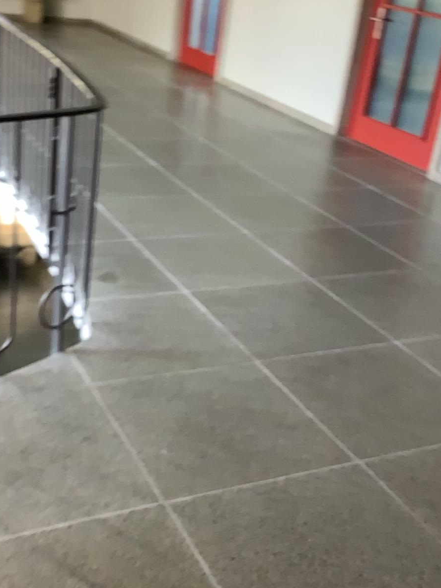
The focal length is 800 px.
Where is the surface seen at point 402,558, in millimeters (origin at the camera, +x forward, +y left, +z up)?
(2199, -498, -726)

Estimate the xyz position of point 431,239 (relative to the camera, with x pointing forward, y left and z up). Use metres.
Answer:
(4.77, -1.25, 0.32)

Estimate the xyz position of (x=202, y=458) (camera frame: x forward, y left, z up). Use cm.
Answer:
(250, 6, -52)

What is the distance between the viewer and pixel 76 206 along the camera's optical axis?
302cm

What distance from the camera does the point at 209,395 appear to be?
9.37 feet

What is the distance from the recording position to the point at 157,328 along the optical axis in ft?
10.8

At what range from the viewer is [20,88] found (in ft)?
14.1

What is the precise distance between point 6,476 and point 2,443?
0.17 metres

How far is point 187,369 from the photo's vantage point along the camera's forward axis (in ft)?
9.88

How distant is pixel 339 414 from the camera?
9.37ft

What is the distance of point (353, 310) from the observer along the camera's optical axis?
12.2 feet

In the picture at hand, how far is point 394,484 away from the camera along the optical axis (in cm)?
251

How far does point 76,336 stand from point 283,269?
133cm

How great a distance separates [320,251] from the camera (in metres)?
4.39

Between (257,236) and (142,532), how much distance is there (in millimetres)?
2554
